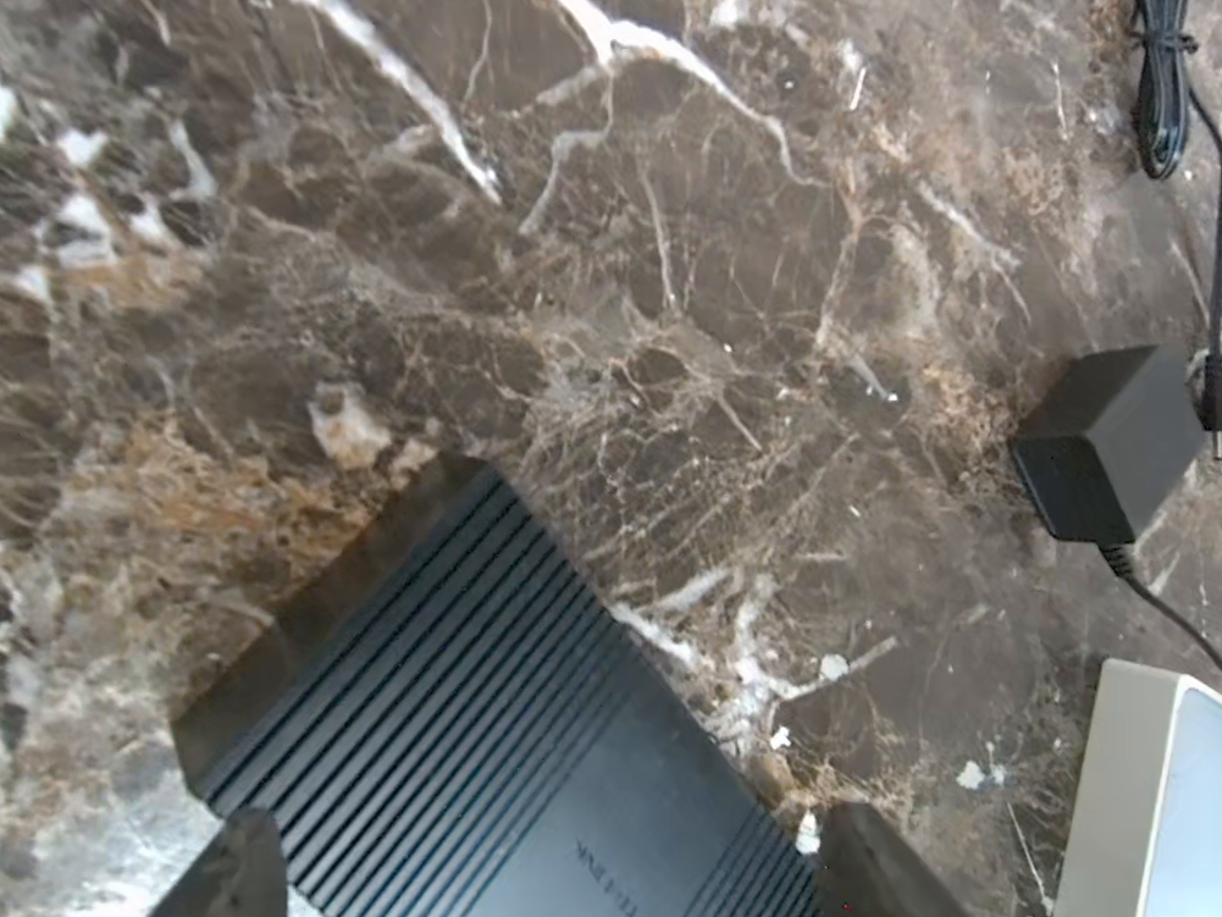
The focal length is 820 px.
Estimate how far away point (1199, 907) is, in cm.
24.6
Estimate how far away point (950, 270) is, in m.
0.241
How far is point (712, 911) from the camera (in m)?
0.166
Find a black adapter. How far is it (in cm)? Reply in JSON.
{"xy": [1109, 443], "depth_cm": 22.9}
